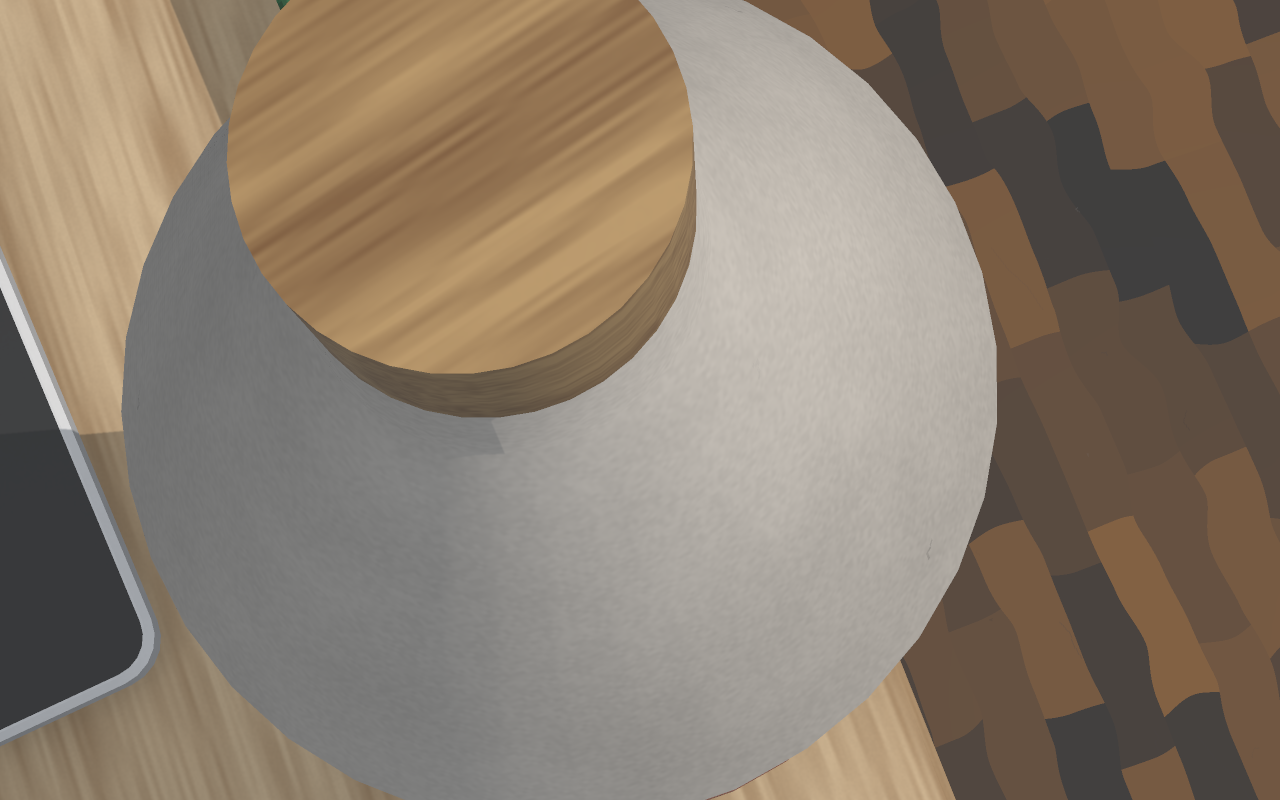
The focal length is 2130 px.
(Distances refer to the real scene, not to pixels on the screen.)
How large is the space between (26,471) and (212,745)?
6.9 centimetres

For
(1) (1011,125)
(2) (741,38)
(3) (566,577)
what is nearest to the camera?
(3) (566,577)

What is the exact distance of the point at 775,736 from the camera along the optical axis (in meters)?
0.202

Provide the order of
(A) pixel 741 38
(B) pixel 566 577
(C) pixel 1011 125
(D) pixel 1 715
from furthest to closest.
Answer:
(C) pixel 1011 125 → (D) pixel 1 715 → (A) pixel 741 38 → (B) pixel 566 577

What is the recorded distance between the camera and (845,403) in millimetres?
182

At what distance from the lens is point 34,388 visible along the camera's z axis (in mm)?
447

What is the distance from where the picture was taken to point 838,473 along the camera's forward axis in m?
0.184

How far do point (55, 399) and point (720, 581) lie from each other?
11.71 inches

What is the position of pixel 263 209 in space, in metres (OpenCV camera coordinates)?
(-0.024, -0.012, 0.136)

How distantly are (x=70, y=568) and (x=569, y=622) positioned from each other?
0.936ft

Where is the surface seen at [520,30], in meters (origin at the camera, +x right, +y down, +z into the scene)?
(-0.008, -0.024, 0.138)

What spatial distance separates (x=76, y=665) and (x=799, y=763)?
149 millimetres

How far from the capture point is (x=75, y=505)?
0.442 m

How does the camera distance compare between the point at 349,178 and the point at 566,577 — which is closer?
the point at 349,178

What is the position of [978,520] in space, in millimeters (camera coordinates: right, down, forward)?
(185, 66, 1164)

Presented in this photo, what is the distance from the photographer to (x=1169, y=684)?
114.3cm

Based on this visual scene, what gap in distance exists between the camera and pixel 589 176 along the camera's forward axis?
0.136 m

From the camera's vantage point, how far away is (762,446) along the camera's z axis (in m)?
0.173

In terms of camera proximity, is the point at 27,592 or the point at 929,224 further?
the point at 27,592

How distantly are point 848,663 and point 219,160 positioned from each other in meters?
0.077

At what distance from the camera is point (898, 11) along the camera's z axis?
1.218 metres

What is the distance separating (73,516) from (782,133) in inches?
11.53

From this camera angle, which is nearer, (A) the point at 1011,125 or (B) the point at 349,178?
(B) the point at 349,178
